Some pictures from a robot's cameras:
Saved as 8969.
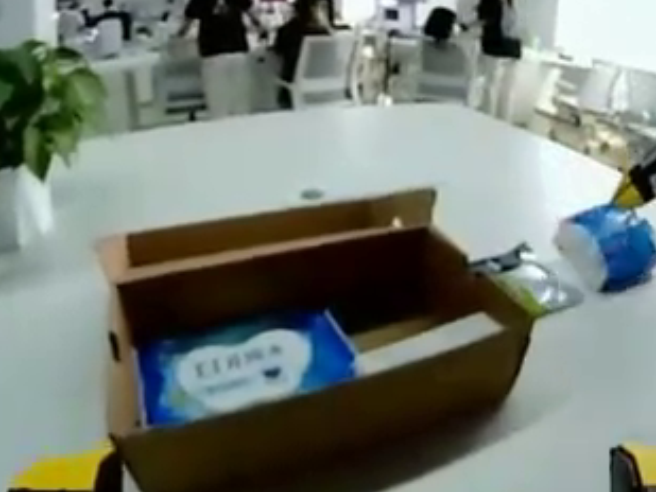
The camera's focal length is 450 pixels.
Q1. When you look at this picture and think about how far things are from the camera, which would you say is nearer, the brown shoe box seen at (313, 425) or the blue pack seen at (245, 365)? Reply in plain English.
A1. Weighing the brown shoe box seen at (313, 425) against the blue pack seen at (245, 365) for camera distance, the nearer is the brown shoe box.

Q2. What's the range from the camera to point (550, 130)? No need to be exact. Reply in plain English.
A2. Point (550, 130) appears at a camera distance of 410 cm.

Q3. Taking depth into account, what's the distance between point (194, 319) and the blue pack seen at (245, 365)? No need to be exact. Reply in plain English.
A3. The Euclidean distance from point (194, 319) to the blue pack seen at (245, 365) measures 6 cm.

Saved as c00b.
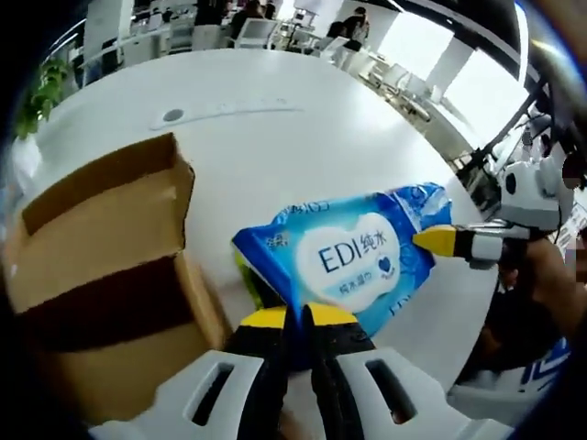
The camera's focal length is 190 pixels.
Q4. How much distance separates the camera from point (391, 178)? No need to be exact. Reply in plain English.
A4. In this image, the depth of point (391, 178) is roughly 31 cm.

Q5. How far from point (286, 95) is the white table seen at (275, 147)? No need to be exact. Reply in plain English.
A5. A string stretched from the white table seen at (275, 147) to point (286, 95) would measure 20 cm.

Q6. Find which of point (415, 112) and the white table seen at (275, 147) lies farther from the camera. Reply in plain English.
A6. Of point (415, 112) and the white table seen at (275, 147), the one sitting further away is point (415, 112).

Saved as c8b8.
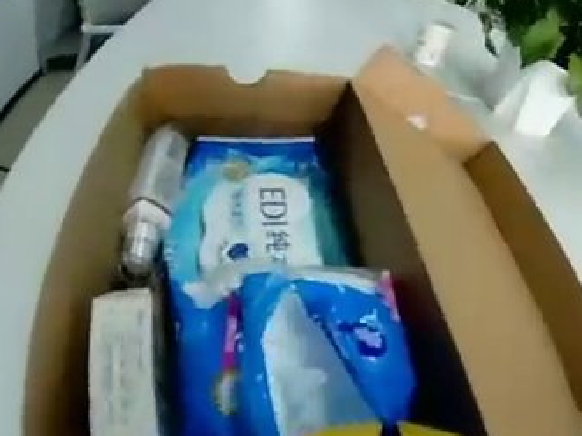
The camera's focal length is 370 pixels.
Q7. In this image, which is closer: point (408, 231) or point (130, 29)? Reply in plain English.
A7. Measured from the camera, the closer of point (408, 231) and point (130, 29) is point (408, 231).

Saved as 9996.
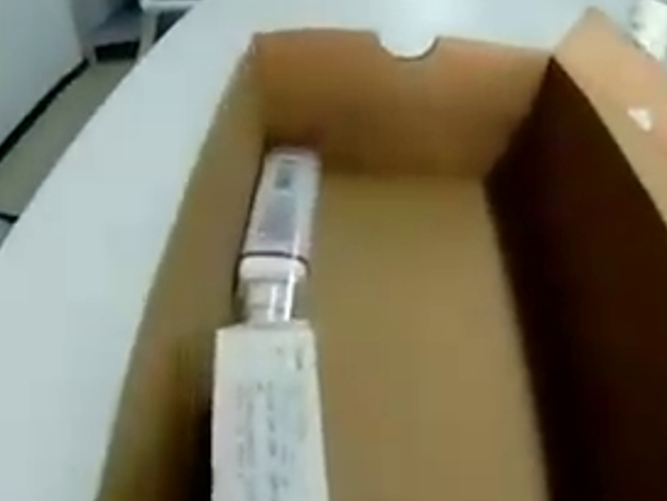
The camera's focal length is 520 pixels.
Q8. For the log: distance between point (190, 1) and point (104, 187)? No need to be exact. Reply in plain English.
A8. The 3D distance between point (190, 1) and point (104, 187) comes to 87 cm.

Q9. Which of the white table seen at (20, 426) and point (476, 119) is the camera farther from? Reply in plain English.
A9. For the white table seen at (20, 426) versus point (476, 119), the deeper object is point (476, 119).

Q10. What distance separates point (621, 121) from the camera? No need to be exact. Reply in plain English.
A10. Seen from the camera, point (621, 121) lies at a depth of 22 cm.

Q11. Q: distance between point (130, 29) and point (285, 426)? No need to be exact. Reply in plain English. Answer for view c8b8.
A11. A string stretched from point (130, 29) to point (285, 426) would measure 62 cm.

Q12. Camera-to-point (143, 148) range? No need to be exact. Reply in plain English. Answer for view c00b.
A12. Point (143, 148) has a depth from the camera of 15 cm.

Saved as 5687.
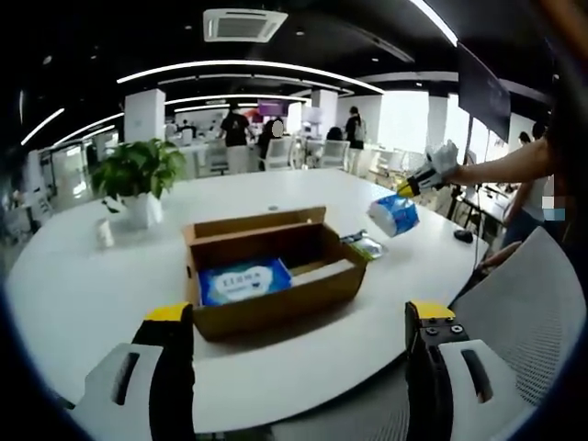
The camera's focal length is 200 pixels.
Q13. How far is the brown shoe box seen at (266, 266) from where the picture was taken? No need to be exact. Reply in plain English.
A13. The distance from the camera to the brown shoe box seen at (266, 266) is 38 cm.

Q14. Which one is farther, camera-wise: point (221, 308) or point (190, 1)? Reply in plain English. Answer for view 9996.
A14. Checking point (221, 308) against point (190, 1), the farther from the camera turns out to be point (190, 1).

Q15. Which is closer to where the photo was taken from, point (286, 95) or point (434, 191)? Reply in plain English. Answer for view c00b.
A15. Between point (286, 95) and point (434, 191), the one that comes first in depth is point (434, 191).

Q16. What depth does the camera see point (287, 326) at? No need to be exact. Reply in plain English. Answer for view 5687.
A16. From where the picture was taken, point (287, 326) is about 29 cm away.

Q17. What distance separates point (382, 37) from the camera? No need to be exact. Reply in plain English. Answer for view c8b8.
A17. The range from the camera to point (382, 37) is 65 cm.

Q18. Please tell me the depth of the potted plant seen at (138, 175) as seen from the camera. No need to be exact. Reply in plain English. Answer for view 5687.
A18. The distance from the camera to the potted plant seen at (138, 175) is 41 cm.

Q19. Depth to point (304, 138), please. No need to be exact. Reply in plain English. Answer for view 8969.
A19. Point (304, 138) has a depth from the camera of 97 cm.

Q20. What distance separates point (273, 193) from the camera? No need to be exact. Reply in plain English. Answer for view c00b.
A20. The estimated depth of point (273, 193) from the camera is 22 cm.

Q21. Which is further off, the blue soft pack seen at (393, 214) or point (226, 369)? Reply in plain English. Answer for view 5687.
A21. Between the blue soft pack seen at (393, 214) and point (226, 369), the one lying at greater depth is the blue soft pack seen at (393, 214).

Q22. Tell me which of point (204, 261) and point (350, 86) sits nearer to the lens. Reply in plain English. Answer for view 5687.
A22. Comparing how far point (204, 261) and point (350, 86) are from the camera, the nearer is point (204, 261).

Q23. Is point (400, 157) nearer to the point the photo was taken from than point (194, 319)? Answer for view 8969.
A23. no

